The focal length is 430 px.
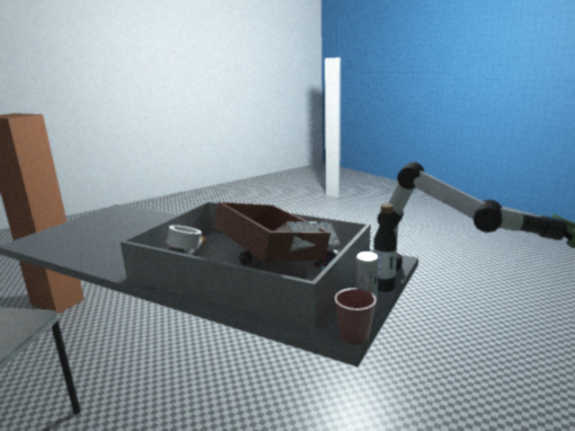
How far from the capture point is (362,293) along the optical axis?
0.962 metres

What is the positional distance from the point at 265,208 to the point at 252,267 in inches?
7.73

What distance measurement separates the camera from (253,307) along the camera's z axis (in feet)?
3.450

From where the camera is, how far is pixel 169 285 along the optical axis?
3.847 ft

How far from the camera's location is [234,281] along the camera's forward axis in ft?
3.461

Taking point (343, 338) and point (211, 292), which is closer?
point (343, 338)

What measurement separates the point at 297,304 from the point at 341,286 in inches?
6.77

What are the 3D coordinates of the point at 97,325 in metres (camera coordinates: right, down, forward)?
(-1.025, 0.594, 2.330)

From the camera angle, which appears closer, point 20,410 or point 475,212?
point 475,212

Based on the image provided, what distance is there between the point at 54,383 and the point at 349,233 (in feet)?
5.003

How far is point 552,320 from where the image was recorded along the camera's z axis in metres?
2.225

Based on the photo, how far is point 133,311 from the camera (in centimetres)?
245.4

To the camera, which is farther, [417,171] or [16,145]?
[16,145]

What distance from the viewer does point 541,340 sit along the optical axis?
2069mm

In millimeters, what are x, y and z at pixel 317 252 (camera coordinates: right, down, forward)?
(80, 99, 1146)

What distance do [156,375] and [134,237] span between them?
37.86 inches

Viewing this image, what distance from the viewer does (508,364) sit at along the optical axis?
1.923 m

